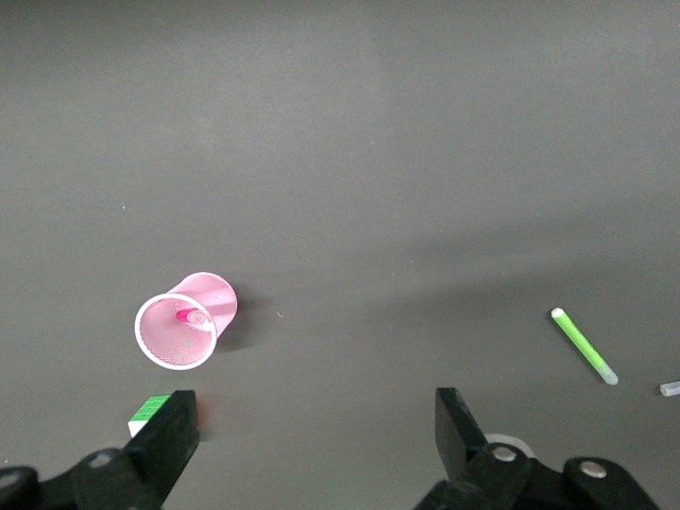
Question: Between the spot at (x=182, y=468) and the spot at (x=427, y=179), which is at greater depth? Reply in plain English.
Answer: The spot at (x=427, y=179) sits farther back.

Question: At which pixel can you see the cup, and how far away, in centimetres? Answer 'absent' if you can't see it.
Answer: (x=216, y=298), 49 centimeters

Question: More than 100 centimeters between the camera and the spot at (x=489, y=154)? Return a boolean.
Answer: False

